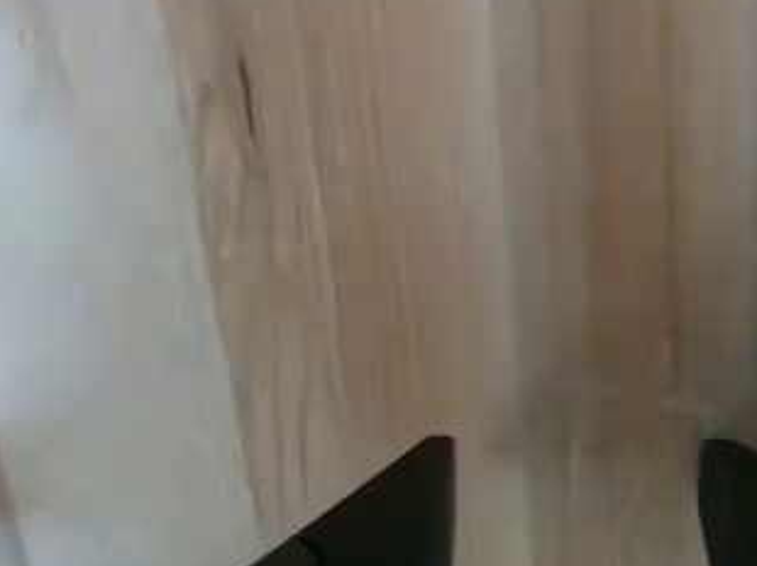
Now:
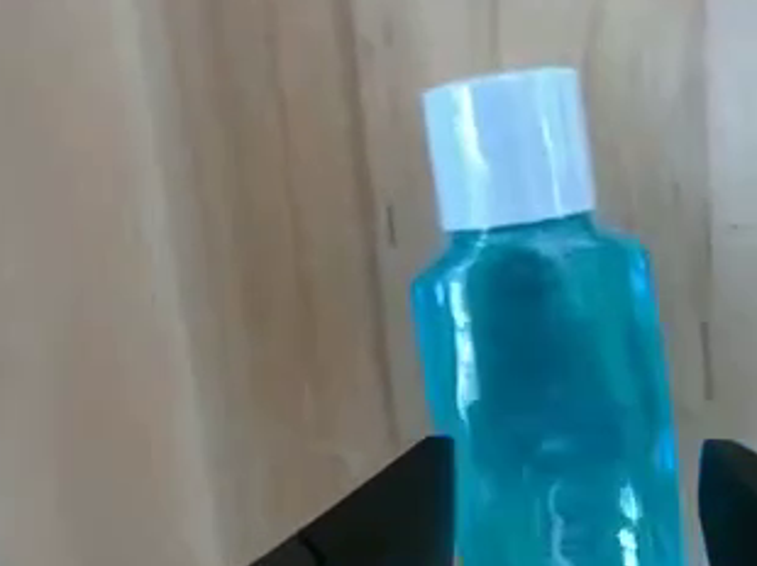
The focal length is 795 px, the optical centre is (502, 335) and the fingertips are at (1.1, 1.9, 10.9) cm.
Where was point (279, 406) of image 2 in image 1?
[620, 353]
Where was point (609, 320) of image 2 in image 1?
out of view
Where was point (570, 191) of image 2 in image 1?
out of view
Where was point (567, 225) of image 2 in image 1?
out of view
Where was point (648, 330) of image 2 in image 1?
out of view
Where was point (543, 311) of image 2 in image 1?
out of view
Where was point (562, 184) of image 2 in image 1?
out of view
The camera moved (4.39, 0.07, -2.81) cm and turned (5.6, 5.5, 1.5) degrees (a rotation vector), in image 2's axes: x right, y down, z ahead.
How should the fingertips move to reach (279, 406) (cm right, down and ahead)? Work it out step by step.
Match in image 1: (620, 353)
Lens distortion: small
Without the rotation = (620, 353) rotated by (-5.6, -5.5, -1.5) degrees = (545, 429)
Disparity in x = 545 - 279 = 266 px
Pixels from centre = 545 - 502 = 43 px
Depth = (focal length · move right - pixels from centre · move ahead) / disparity = (795 · 4.39 - 43 · (-2.81)) / 266 = (3490.05 - (-120.83)) / 266 = 3610.88 / 266 = 13.6 cm
Right of the camera = (x - centre x) · depth / focal length = (279 - 502) · 13.6 / 795 = -3.8 cm
Down from the camera = (y - centre y) · depth / focal length = (406 - 335) · 13.6 / 795 = 1.2 cm
Offset = (right, down, depth) - fingertips = (-3.8, 1.2, 13.6) - (1.1, 1.9, 10.9) = (-4.9, -0.7, 2.7) cm
Would the fingertips close on that exact spot? no
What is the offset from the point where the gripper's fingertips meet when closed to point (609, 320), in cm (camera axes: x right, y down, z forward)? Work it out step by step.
Match in image 1: out of view, so can't triangulate
Depth ≈ 11.4 cm
Right of the camera = (x - centre x) · depth / focal length = (609 - 502) · 11.4 / 795 = 1.5 cm
Down from the camera = (y - centre y) · depth / focal length = (320 - 335) · 11.4 / 795 = -0.2 cm
Offset = (right, down, depth) - fingertips = (1.5, -0.2, 11.4) - (1.1, 1.9, 10.9) = (0.4, -2.1, 0.5) cm
Would the fingertips close on that exact spot? maybe
